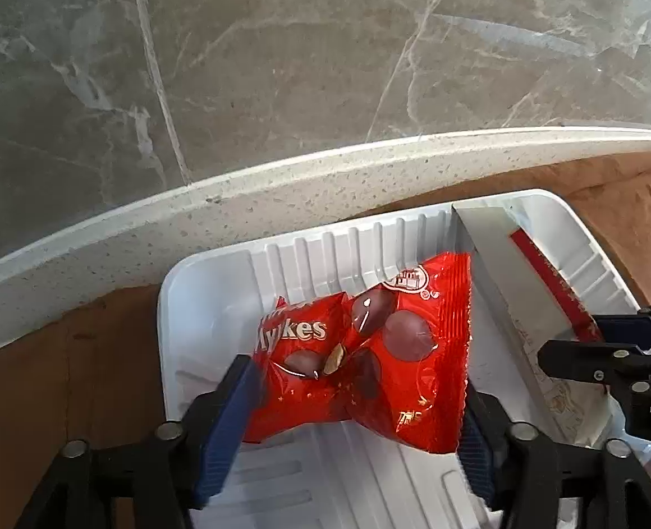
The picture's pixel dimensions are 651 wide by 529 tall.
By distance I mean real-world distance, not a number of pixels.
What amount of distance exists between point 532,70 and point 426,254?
148 mm

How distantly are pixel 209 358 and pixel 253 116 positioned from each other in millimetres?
122

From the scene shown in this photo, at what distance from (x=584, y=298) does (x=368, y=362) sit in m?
0.190

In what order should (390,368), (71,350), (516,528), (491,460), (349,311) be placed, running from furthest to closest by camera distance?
1. (71,350)
2. (349,311)
3. (390,368)
4. (491,460)
5. (516,528)

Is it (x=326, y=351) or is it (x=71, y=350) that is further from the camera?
(x=71, y=350)

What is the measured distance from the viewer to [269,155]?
175mm

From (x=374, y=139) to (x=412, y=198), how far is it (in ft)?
0.152

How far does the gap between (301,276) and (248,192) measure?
0.182 ft

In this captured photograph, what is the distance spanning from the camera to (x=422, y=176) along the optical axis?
0.205m

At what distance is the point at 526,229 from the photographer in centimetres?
22.0

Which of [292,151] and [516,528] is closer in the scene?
[516,528]

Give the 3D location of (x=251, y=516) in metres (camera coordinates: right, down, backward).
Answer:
(-0.036, 0.115, -0.126)

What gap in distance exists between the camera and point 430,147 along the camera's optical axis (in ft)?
0.646

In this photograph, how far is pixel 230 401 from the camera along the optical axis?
8.9cm

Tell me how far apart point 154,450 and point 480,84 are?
23.1cm

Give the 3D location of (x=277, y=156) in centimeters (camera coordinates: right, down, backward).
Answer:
(-2.6, -5.7, -17.7)

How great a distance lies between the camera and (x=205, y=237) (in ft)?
0.597

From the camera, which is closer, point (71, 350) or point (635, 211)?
point (71, 350)

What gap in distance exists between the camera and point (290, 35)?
0.127 m

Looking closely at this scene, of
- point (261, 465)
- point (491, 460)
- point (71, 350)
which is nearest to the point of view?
point (491, 460)

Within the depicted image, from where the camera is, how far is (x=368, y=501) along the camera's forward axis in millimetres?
132

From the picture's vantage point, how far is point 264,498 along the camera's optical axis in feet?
0.436

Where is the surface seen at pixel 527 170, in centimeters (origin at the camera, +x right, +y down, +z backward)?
(15.2, -7.3, -22.6)
